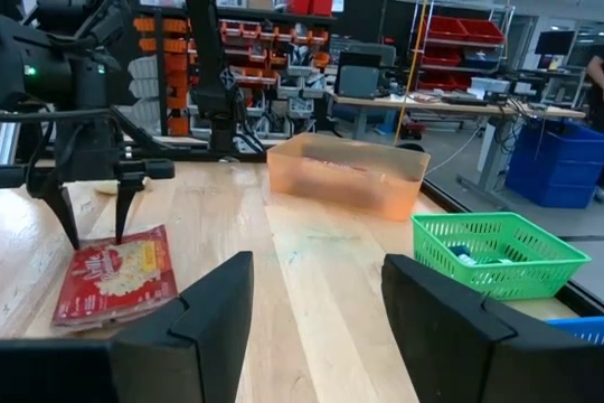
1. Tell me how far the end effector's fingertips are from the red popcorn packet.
12.7 in from the fingertips.
